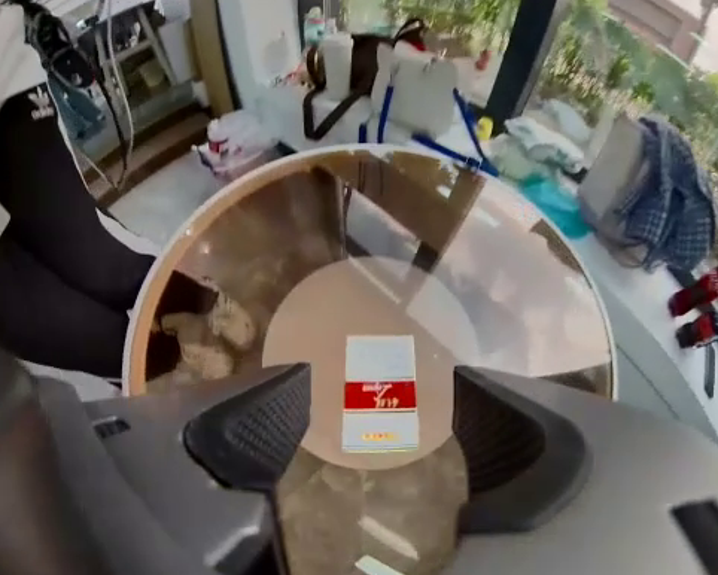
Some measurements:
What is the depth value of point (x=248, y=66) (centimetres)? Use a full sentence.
In camera coordinates, point (x=248, y=66) has a depth of 67cm.
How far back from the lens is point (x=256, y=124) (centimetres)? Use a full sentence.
The camera sees point (x=256, y=124) at a depth of 63cm.
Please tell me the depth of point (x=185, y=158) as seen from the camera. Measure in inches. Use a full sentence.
From the lens, point (x=185, y=158) is about 42in away.
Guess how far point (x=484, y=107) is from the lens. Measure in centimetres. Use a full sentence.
The distance between the lens and point (x=484, y=107) is 43cm.
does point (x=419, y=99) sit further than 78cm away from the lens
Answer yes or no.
no
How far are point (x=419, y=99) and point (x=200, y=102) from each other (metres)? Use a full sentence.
The direct distance between point (x=419, y=99) and point (x=200, y=102) works out to 1.82m.
